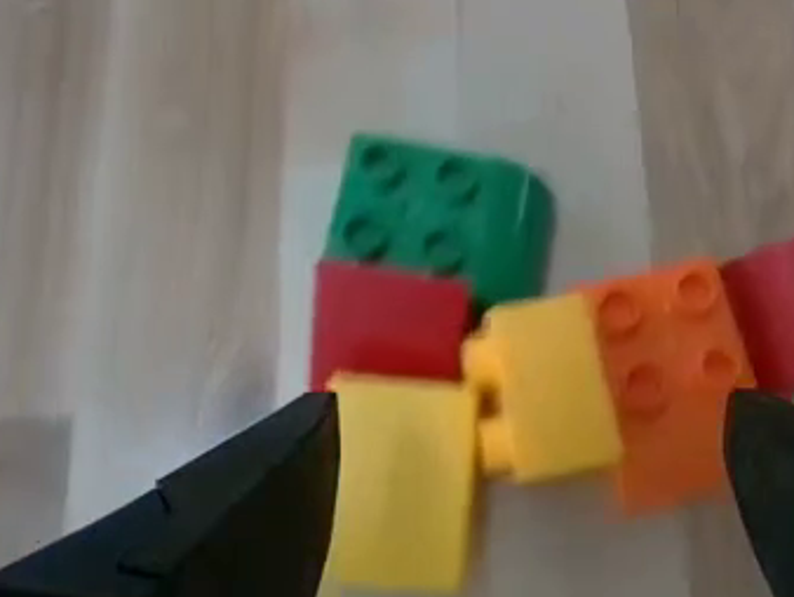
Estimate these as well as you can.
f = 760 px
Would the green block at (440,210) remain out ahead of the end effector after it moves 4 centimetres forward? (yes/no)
Yes.

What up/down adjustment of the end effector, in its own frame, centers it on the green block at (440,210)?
1.7 centimetres up.

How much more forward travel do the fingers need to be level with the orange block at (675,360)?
Around 4.4 centimetres.

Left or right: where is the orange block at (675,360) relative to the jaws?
Right.

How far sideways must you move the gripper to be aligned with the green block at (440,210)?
1.5 centimetres left.

